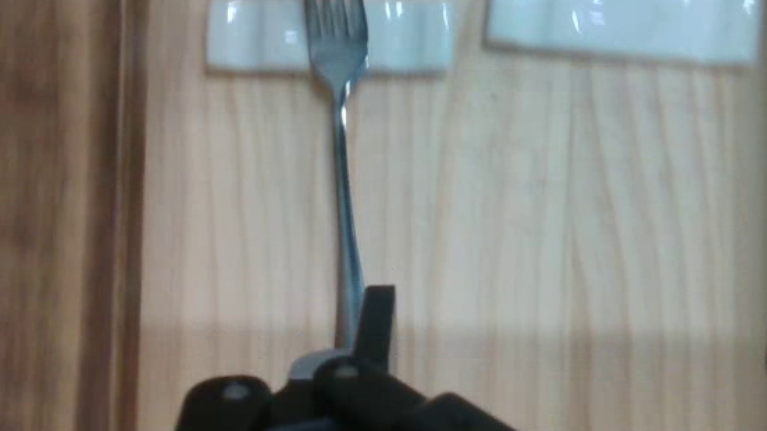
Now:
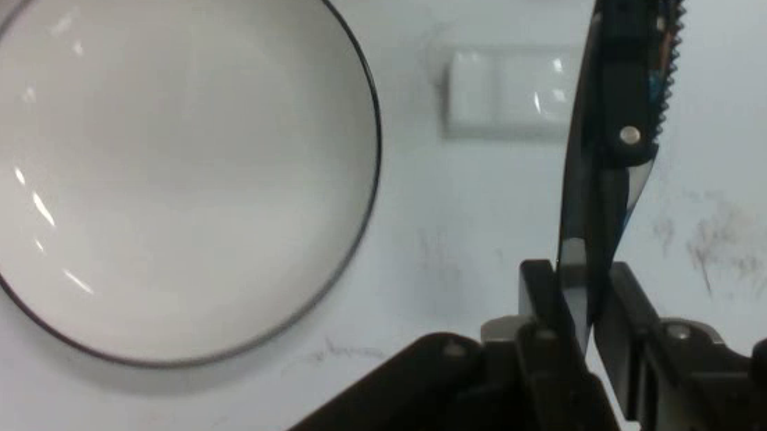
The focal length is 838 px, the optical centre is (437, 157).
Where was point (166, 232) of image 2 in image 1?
out of view
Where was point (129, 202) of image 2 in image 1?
out of view
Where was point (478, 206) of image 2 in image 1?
out of view
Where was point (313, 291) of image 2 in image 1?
out of view
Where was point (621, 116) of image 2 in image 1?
moved
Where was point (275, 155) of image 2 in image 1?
out of view
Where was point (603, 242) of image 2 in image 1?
moved
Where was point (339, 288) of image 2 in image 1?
out of view
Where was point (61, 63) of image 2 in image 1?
out of view
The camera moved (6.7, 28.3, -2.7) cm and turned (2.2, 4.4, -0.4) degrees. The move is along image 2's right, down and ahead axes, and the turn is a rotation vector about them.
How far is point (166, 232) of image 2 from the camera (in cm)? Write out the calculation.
Match in image 1: out of view, so can't triangulate
Depth ≈ 36.2 cm
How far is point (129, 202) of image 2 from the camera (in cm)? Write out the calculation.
Match in image 1: out of view, so can't triangulate
Depth ≈ 36.5 cm
